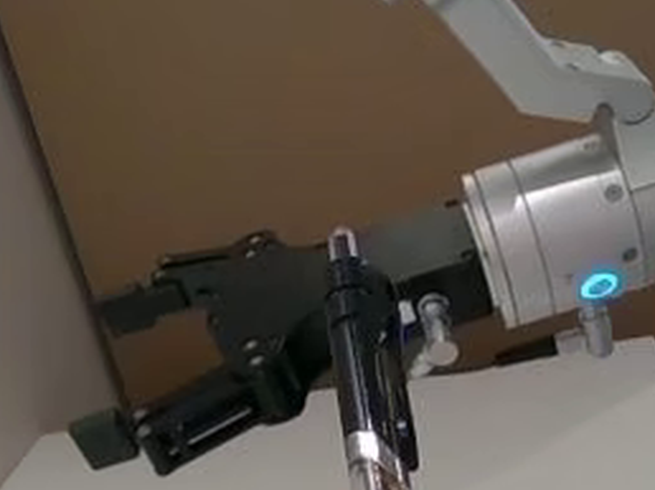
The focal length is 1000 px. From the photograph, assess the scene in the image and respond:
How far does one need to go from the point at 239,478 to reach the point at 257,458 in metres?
0.030

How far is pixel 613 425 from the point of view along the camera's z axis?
26.18 inches

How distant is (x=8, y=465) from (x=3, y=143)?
0.263 meters

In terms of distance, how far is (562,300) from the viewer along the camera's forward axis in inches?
13.70

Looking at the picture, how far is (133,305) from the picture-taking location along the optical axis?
0.411 m

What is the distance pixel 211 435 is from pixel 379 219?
0.494 meters

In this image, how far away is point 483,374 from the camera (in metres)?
0.786

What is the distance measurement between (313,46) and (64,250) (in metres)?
0.303

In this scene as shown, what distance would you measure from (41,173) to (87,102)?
9.5 cm

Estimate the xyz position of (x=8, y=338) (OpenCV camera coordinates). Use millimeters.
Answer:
(-251, 75, 798)

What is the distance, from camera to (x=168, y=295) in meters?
0.406

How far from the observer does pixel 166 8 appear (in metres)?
0.794

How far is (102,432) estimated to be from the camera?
33.7 cm

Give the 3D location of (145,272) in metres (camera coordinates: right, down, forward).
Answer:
(-0.158, 0.026, 0.884)

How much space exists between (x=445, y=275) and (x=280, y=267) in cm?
6.5

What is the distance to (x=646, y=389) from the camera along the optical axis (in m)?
0.699

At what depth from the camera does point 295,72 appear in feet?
2.594

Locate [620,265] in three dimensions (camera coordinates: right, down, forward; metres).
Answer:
(0.101, 0.007, 0.342)
